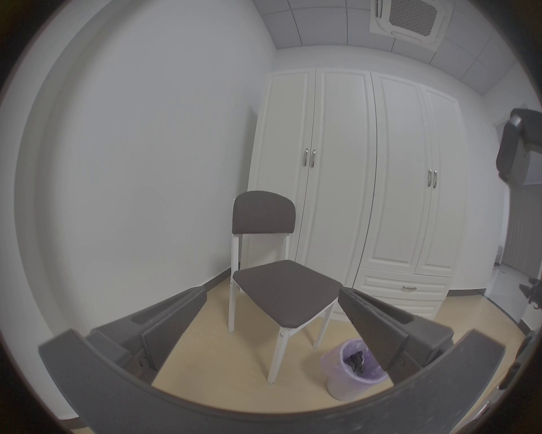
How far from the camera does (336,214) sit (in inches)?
32.09

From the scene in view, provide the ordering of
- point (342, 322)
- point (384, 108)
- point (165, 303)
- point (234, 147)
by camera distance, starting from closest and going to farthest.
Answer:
1. point (165, 303)
2. point (384, 108)
3. point (342, 322)
4. point (234, 147)

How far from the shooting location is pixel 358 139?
28.62 inches

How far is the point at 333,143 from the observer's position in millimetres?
782

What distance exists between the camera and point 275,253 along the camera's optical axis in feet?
3.132

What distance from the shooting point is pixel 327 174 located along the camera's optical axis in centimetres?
81.2

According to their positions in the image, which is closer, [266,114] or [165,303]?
[165,303]

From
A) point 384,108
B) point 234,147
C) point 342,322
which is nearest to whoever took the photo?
point 384,108

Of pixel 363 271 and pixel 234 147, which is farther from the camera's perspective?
pixel 234 147

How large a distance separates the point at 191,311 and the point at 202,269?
3.453 ft

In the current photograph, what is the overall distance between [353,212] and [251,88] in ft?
4.665

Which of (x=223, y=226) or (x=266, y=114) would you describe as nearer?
(x=266, y=114)

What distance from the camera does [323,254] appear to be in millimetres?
856

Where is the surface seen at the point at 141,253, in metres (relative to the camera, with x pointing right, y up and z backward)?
(-0.611, -0.168, -0.540)

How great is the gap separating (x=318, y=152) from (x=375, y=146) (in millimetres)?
358

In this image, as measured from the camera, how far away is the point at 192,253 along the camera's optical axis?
0.870 m

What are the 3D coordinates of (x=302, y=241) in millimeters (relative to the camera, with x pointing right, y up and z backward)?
(197, -149, -896)

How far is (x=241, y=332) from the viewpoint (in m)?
0.708

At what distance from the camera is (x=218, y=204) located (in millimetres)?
1054

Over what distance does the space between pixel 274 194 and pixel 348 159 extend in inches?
19.19

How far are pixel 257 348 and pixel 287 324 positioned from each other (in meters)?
0.481

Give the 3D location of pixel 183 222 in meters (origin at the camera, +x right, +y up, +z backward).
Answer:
(-0.507, -0.027, -0.775)

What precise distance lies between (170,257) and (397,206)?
4.370 feet
